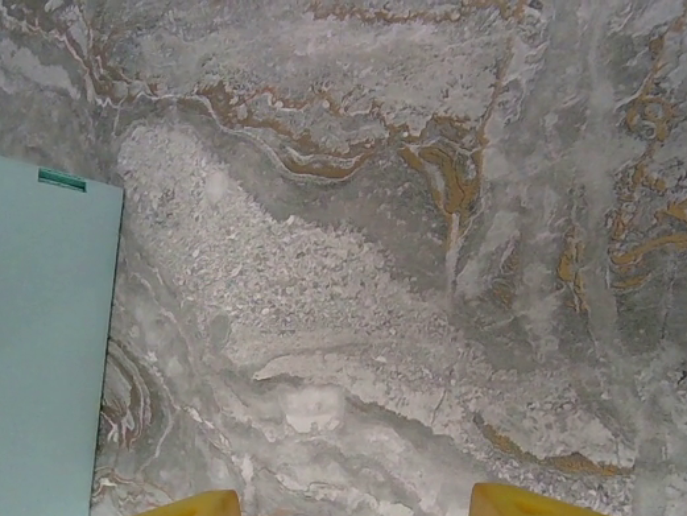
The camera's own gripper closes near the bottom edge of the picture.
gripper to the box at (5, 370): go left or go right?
Looks like left.

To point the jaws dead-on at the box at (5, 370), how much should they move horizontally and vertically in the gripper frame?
The gripper should go 5.1 inches left and 1.1 inches down.

